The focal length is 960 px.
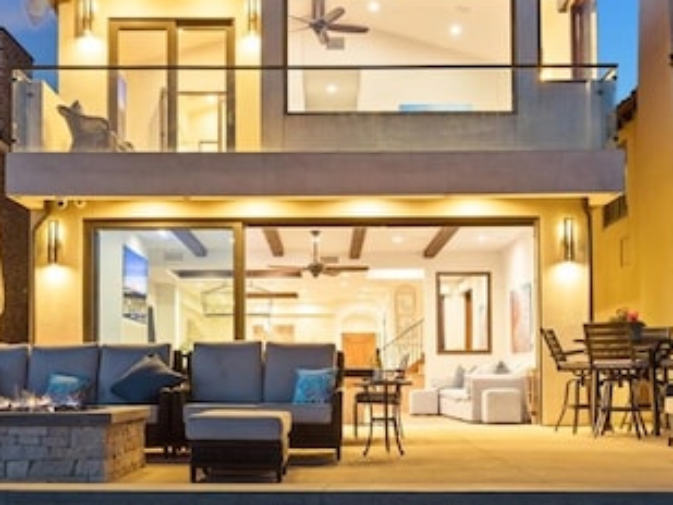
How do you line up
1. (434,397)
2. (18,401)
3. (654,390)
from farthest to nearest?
(434,397) > (654,390) > (18,401)

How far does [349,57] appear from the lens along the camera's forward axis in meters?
11.5

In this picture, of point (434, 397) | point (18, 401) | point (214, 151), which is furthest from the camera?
point (434, 397)

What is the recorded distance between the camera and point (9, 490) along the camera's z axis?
4.63 metres

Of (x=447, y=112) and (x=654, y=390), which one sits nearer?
(x=654, y=390)

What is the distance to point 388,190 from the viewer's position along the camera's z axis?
1053 centimetres

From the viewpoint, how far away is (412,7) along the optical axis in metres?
11.6

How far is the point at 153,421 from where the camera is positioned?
294 inches

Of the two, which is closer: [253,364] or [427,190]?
[253,364]

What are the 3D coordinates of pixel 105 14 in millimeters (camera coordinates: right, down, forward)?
(-2781, -2863, 11777)

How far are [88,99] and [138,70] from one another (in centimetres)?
64

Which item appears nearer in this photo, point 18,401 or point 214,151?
point 18,401

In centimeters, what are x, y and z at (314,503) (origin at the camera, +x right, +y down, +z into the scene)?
(-10, 119, 450)

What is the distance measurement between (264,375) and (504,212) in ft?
13.9

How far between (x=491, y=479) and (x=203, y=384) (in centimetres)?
314

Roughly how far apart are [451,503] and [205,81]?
24.6 feet

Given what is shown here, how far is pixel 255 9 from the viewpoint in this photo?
1171cm

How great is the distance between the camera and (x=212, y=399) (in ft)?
25.8

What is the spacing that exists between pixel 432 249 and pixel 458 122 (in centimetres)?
480

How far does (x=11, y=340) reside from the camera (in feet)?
43.8

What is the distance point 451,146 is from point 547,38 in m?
1.95

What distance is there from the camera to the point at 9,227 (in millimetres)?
13881

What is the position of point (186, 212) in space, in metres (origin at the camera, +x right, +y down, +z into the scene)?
(-1.73, -0.46, 11.10)
